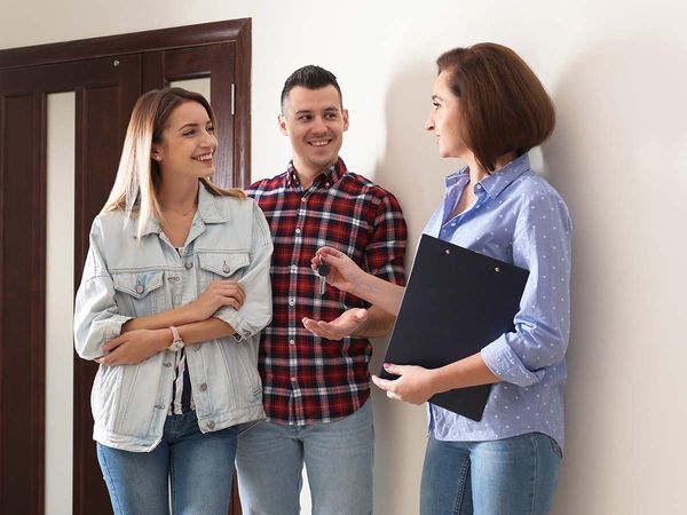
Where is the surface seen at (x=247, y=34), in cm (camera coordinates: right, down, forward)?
(-31, -71, 278)

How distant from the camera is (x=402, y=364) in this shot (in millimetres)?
1662

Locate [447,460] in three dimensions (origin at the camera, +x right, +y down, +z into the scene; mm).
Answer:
(206, 404, 1726)

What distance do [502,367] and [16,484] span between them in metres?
2.28

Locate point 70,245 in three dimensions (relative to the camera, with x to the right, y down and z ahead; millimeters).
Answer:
(-971, -43, 3086)

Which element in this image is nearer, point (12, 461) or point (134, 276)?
point (134, 276)

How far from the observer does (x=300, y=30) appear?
263 cm

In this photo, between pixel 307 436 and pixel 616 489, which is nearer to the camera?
pixel 616 489

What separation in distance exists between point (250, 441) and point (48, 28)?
5.93 ft

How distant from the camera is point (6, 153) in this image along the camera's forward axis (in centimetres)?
316

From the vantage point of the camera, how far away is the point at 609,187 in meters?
1.62

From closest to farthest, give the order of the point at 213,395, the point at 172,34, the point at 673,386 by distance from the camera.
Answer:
the point at 673,386
the point at 213,395
the point at 172,34

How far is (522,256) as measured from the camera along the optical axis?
1.56 m

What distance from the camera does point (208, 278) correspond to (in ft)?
6.66

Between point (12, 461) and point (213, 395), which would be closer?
point (213, 395)

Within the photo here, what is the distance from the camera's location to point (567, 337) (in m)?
1.52

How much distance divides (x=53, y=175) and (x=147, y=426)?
1515 mm

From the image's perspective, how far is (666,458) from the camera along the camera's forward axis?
1.51 m

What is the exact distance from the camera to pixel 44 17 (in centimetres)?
311

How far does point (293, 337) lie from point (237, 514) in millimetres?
991

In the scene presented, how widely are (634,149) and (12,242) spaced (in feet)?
7.73

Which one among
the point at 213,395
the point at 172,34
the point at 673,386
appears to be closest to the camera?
the point at 673,386

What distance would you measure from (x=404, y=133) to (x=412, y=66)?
0.56 ft
